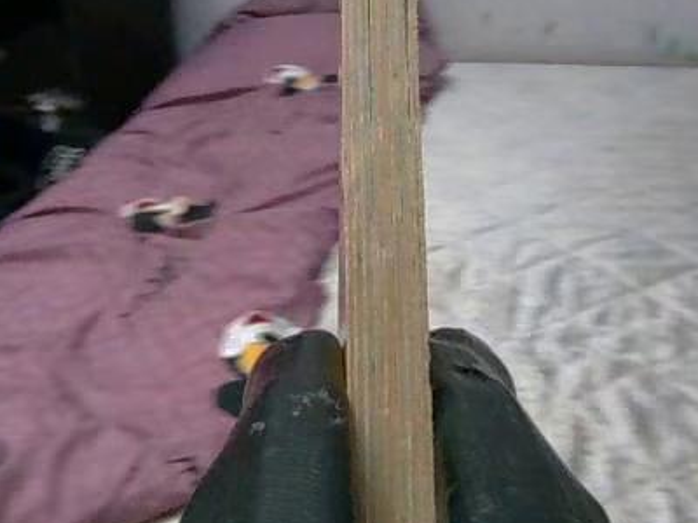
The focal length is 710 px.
Which object lies further away from the lens, the point at 639,377 or the point at 641,175?
a. the point at 641,175 b. the point at 639,377
Answer: a. the point at 641,175
How much is the distance from the point at 641,175 to the point at 102,415?
a. 35.0 cm b. 16.2 cm c. 75.3 cm d. 162.4 cm
Answer: c. 75.3 cm
Which object lies further away from the lens, the point at 236,332 or the point at 34,398?
a. the point at 34,398 b. the point at 236,332
Answer: b. the point at 236,332
Judging by depth only, is the point at 102,415 nearer to the viewer than the point at 360,248?
a. No b. Yes
Answer: a. No
